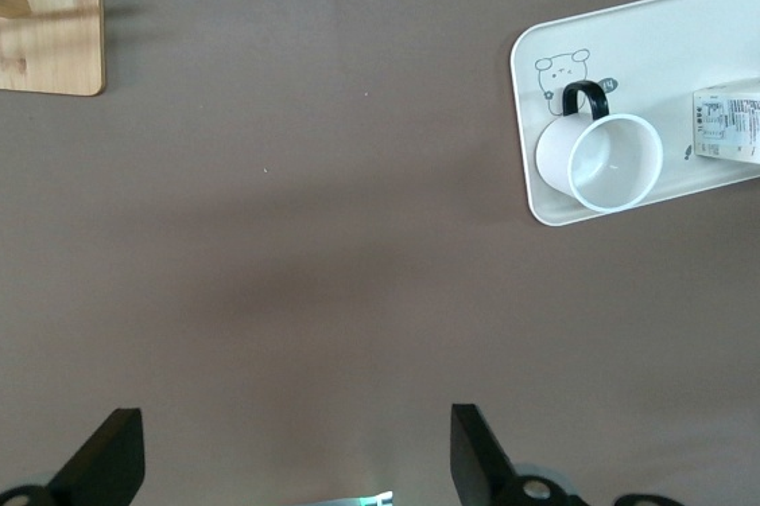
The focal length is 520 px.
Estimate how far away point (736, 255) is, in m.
0.623
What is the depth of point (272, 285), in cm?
58.8
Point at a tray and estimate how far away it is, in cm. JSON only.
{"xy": [654, 50], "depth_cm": 55.2}
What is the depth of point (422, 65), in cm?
53.9
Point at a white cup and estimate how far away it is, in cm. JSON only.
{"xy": [603, 160], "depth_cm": 58.2}
